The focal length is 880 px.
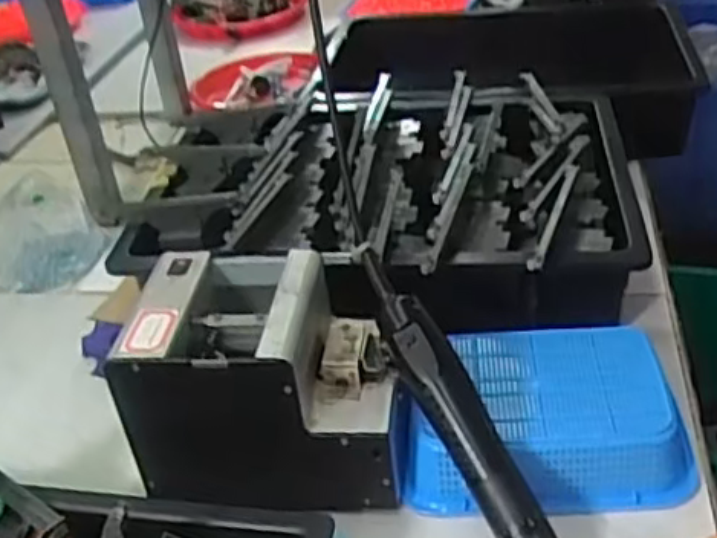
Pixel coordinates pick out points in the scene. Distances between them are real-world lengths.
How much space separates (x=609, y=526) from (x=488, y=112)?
0.483m

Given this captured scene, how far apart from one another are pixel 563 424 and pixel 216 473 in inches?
9.56

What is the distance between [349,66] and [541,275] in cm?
78.2

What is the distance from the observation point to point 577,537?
0.582m

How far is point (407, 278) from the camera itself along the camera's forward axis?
710mm

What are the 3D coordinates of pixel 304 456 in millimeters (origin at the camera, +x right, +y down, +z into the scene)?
(-36, 127, 597)

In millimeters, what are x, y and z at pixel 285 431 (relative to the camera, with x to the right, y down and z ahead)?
(-49, 108, 587)

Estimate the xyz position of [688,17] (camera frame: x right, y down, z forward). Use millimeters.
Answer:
(727, -554, 1908)

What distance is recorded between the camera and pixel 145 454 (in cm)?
61.9

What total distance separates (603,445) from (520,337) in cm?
12.0

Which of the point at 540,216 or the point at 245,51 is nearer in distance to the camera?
the point at 540,216

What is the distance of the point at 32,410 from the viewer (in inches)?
29.96

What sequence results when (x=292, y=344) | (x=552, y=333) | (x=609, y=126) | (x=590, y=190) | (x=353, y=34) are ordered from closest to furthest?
(x=292, y=344) < (x=552, y=333) < (x=590, y=190) < (x=609, y=126) < (x=353, y=34)

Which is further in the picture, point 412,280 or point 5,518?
point 412,280

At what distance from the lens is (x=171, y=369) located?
1.869 ft

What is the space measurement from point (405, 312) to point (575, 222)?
22.1cm

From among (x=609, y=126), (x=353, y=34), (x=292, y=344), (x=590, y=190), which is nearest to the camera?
(x=292, y=344)

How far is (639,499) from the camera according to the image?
59.7 centimetres

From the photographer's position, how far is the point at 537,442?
23.23 inches

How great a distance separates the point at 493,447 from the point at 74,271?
0.575 m

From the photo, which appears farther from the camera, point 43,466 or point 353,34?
point 353,34

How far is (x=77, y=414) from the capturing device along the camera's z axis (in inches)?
29.40

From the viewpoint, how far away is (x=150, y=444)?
0.612m
